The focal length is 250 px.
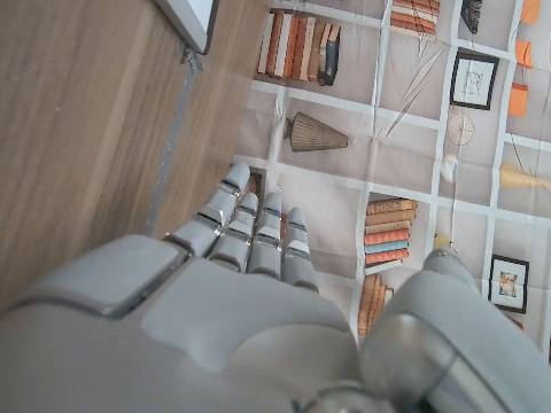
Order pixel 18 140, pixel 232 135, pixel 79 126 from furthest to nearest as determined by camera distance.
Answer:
1. pixel 232 135
2. pixel 79 126
3. pixel 18 140

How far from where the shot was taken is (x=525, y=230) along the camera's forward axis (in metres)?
0.523

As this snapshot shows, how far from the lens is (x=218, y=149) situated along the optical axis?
16.07 inches

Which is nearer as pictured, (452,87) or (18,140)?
(18,140)

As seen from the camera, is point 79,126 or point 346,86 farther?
point 346,86

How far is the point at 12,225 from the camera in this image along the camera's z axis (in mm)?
120

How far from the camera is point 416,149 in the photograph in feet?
1.731

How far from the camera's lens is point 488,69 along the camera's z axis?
533mm

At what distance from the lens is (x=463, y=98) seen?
534mm

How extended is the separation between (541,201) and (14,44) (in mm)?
815

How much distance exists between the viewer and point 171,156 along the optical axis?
256 mm

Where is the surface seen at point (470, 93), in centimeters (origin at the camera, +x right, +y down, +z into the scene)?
(43.0, -23.0, 53.4)

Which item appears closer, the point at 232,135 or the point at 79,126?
the point at 79,126

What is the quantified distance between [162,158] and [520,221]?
2.335 feet

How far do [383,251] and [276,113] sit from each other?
0.349 metres

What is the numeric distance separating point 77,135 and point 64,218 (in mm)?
41

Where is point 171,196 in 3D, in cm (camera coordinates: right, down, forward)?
(-10.7, -0.9, 27.6)

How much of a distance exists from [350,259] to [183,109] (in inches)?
15.57

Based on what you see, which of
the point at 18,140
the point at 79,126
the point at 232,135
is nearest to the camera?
the point at 18,140

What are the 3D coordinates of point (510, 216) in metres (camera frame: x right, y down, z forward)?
(0.524, 0.020, 0.524)

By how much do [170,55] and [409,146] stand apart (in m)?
0.486

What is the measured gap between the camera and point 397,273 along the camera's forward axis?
509 mm

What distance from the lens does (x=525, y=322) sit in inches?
20.30
